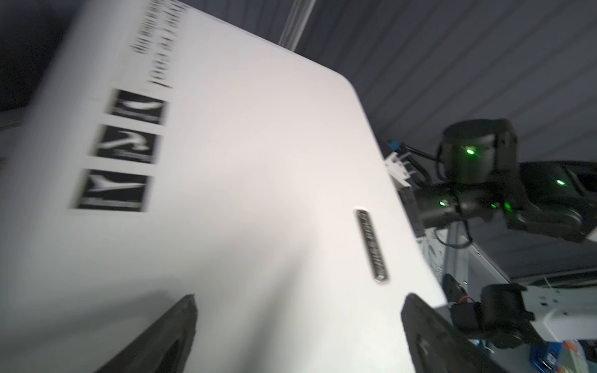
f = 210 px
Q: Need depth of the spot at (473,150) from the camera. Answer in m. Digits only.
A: 0.245
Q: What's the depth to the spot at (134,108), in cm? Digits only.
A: 12.7
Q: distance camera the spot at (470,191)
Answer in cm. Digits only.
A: 27.9
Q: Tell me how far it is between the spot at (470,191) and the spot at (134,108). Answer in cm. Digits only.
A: 36.6
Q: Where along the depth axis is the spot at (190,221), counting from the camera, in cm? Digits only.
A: 11.6
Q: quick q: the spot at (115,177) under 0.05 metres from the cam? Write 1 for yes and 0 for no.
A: 0
